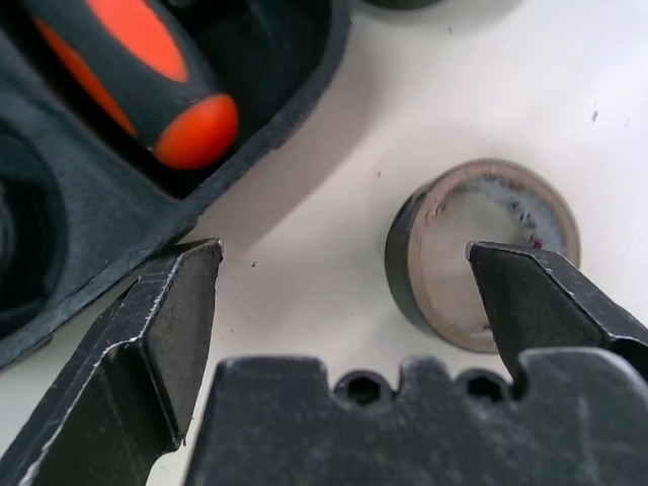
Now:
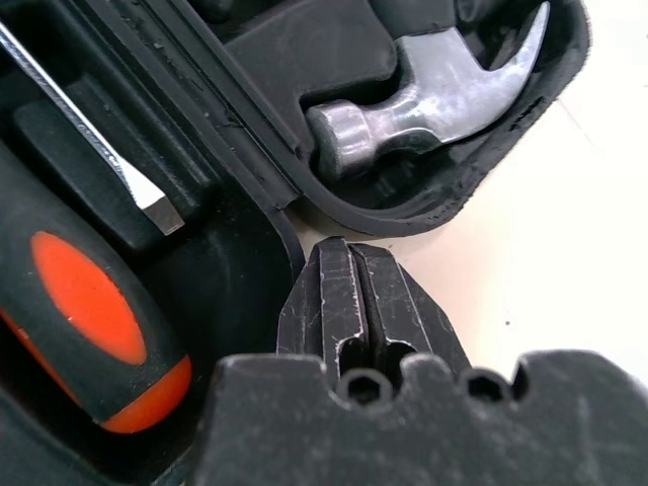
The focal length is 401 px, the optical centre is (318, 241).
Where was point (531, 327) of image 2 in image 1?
[606, 114]
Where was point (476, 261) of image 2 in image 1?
[540, 48]
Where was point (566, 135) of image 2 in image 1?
out of view
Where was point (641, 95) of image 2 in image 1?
out of view
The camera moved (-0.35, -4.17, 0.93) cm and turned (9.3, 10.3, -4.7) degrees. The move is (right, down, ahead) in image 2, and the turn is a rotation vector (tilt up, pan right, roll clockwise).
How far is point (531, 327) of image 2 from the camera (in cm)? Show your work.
In image 1: (606, 114)
Lens distortion: small
With the camera's turn undone = (606, 114) rotated by (-9.3, -10.3, 4.7) degrees = (507, 210)
Shift in y = 210 - 327 = -117 px
Pixels from centre = 210 - 241 = -31 px
Depth = (focal length * move down - pixels from centre * move ahead) / shift = (401 * (-4.17) - (-31) * 0.93) / (-117) = (-1672.17 - (-28.83)) / (-117) = -1643.34 / (-117) = 14.0 cm
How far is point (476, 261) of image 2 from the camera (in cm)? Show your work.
In image 1: (540, 48)
Lens distortion: small
With the camera's turn undone = (540, 48) rotated by (-9.3, -10.3, 4.7) degrees = (455, 148)
Shift in y = 148 - 261 = -113 px
Pixels from centre = 148 - 241 = -93 px
Depth = (focal length * move down - pixels from centre * move ahead) / shift = (401 * (-4.17) - (-93) * 0.93) / (-113) = (-1672.17 - (-86.49)) / (-113) = -1585.68 / (-113) = 14.0 cm
